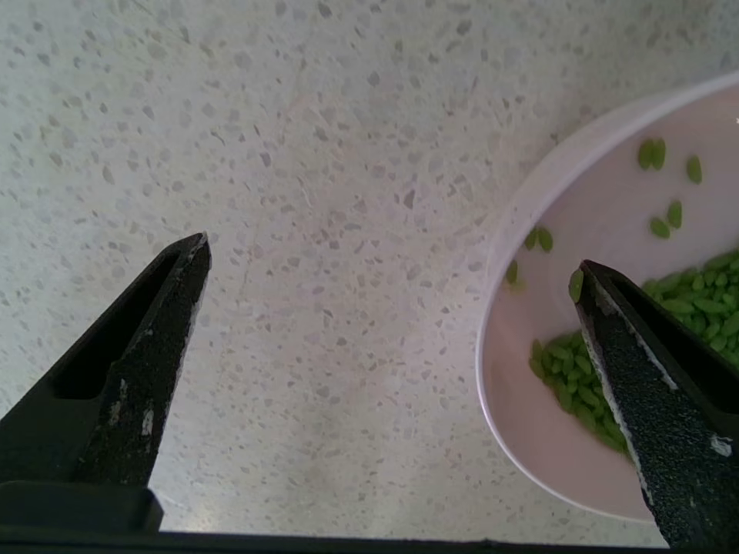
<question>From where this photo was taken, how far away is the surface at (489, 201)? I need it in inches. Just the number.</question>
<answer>6.2</answer>
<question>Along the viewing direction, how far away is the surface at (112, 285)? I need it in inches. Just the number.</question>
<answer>6.6</answer>
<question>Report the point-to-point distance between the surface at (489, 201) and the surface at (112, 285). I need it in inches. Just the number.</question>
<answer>5.0</answer>
